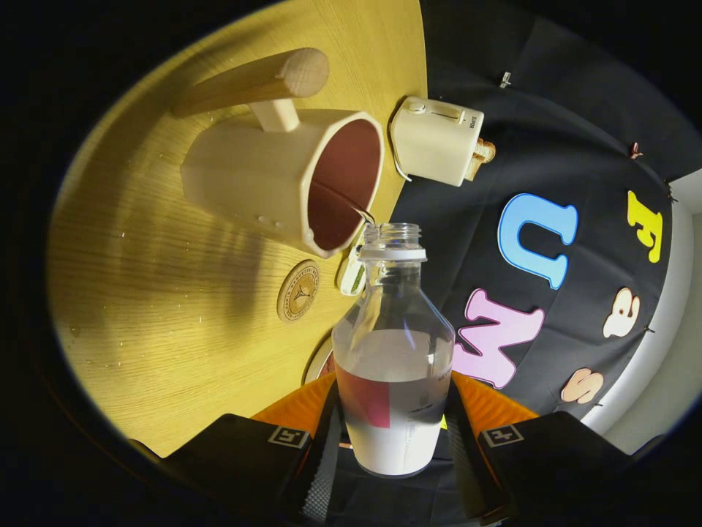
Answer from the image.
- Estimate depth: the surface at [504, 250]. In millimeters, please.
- About 626mm.
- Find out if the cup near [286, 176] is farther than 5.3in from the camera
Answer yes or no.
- No.
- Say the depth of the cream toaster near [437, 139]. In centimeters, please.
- Looks like 34.8cm.
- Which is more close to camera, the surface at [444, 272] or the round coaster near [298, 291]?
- I'd say the round coaster near [298, 291].
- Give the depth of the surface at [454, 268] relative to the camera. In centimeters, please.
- That's 67.0cm.
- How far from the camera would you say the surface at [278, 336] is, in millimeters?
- 272mm or so.
